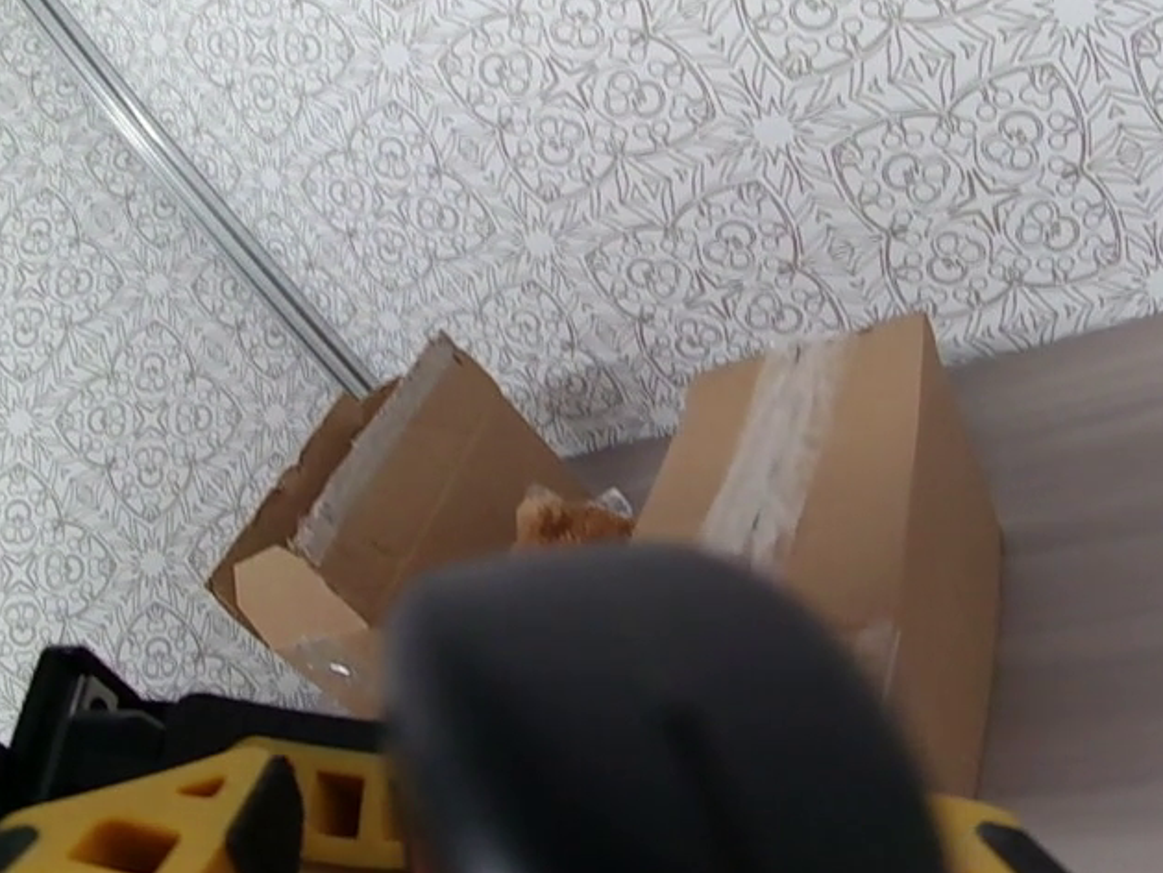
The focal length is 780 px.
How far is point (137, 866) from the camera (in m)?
0.069
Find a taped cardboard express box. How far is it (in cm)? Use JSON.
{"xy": [411, 479], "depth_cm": 49.9}
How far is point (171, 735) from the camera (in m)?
0.102
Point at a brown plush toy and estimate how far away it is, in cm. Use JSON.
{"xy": [550, 522], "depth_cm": 42.5}
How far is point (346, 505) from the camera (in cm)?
45.7
